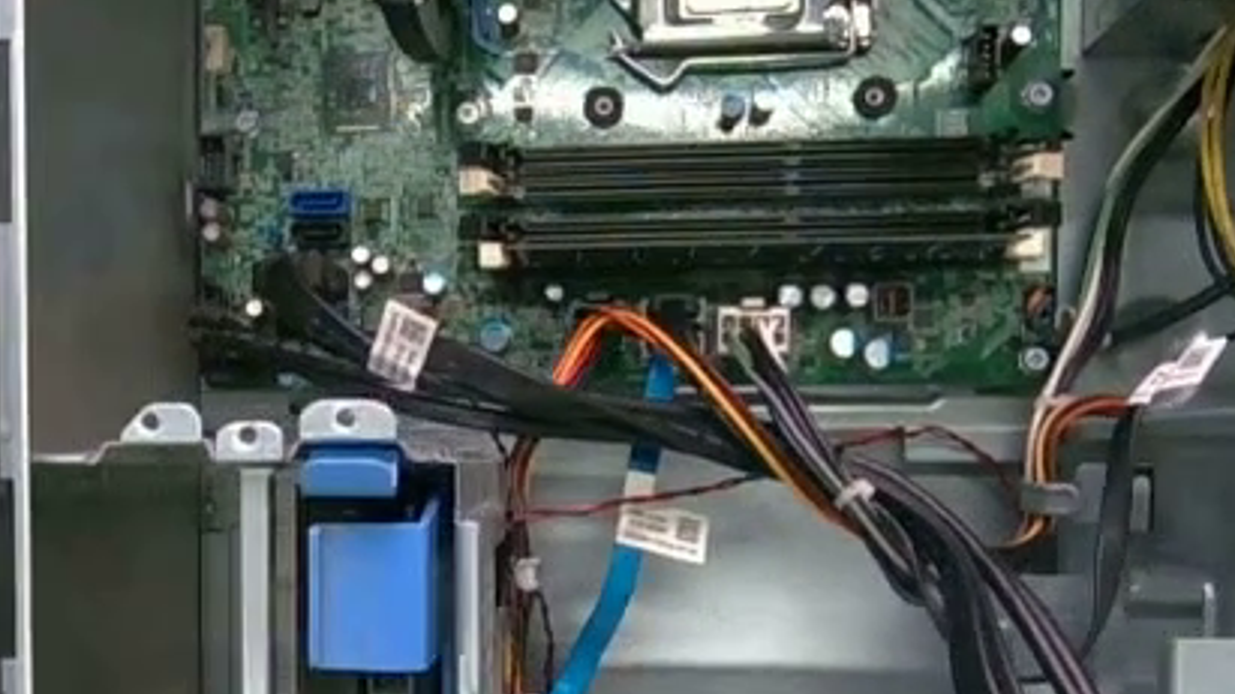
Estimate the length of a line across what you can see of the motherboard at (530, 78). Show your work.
True size ~ 24.6 cm
Endpoints: (202, 78), (1065, 78)
Size in the image = 1065 - 202 = 863 px
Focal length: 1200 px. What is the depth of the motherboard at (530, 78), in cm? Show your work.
Distance from the camera = focal length * true size / size in the image = 1200 * 24.6 / 863 = 34.2 cm
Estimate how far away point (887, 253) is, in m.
0.321
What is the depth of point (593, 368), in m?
0.342
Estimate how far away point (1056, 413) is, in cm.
31.0
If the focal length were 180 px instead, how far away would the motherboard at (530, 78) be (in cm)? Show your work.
Distance from the camera = focal length * true size / size in the image = 180 * 24.6 / 863 = 5.1 cm
